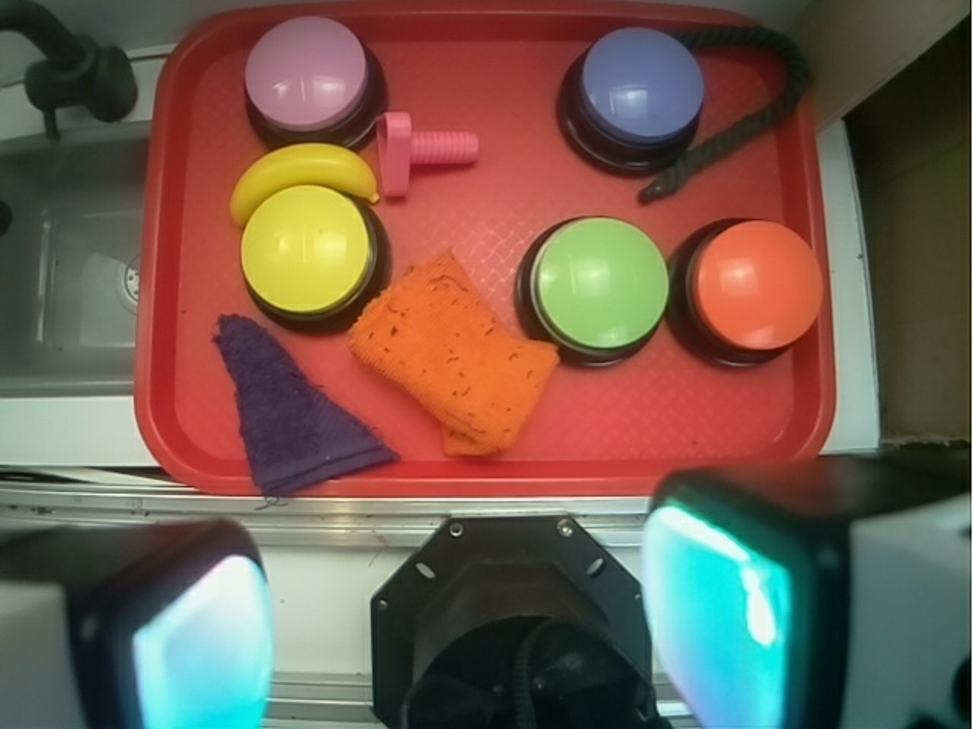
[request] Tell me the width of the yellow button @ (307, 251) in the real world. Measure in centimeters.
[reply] about 7.4cm
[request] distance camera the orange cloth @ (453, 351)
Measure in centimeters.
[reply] about 26.3cm
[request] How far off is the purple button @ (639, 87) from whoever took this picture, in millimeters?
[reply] about 279mm
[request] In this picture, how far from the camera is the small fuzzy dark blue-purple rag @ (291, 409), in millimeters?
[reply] about 275mm
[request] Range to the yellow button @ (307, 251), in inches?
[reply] about 10.3in
